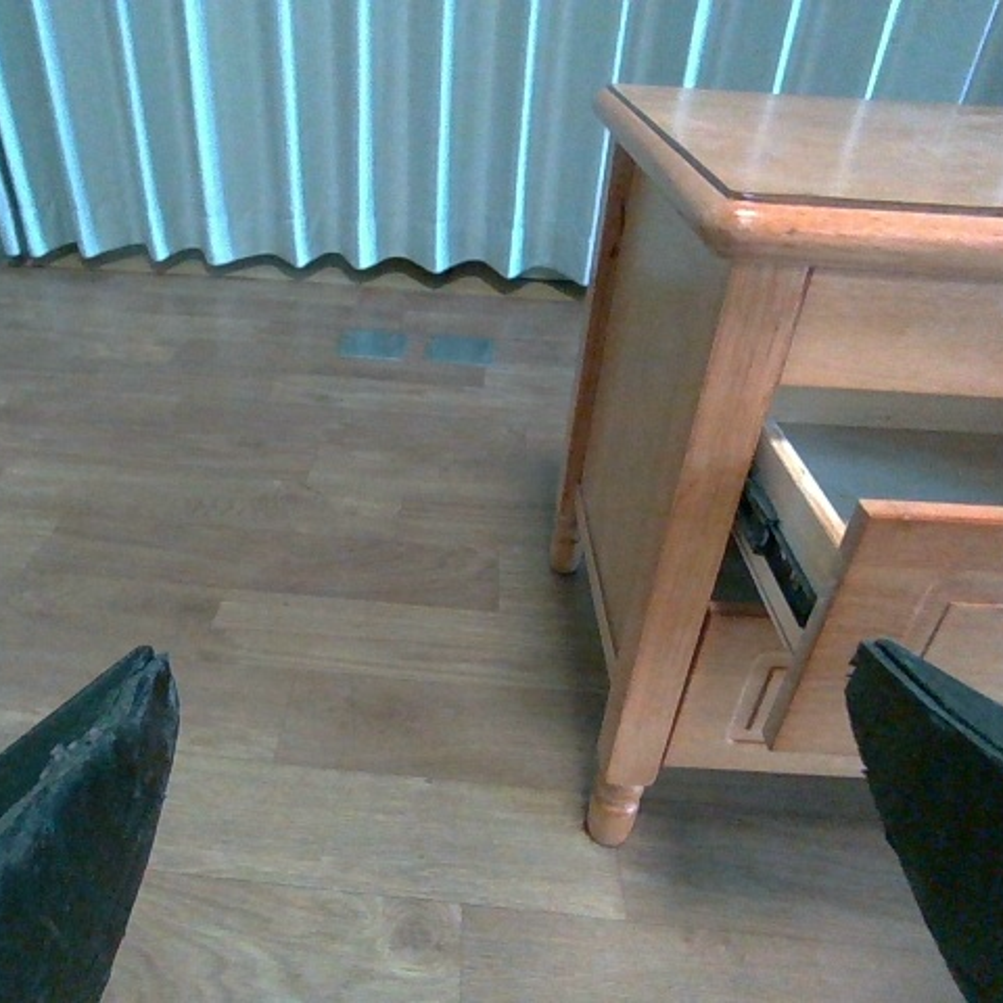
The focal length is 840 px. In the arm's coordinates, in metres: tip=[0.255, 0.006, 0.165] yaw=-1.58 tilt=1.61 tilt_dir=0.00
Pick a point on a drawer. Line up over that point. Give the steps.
Drawer: pixel (937, 542)
Spot straight below the gripper: below the image
Offset right in the image ≈ 0.198 m
Offset up in the image ≈ 0.208 m
Image right, in the arm's axes = (cos(yaw), sin(yaw)) = (cos(-1.58), sin(-1.58)) = (-0.009, -1.000)
Image up, in the arm's axes = (-sin(yaw), cos(yaw)) = (1.000, -0.009)
Move = offset right × image right + offset up × image up = 0.198 × (-0.009, -1.000) + 0.208 × (1.000, -0.009) = (0.206, -0.200) m
Target = tip + move = (0.255, 0.006) + (0.206, -0.200) = (0.461, -0.194) m
Length of the move = √(0.206² + (-0.200)²) = 0.287 m
Already lined up (within 0.02 m)? 0.287 ≥ 0.02, so no
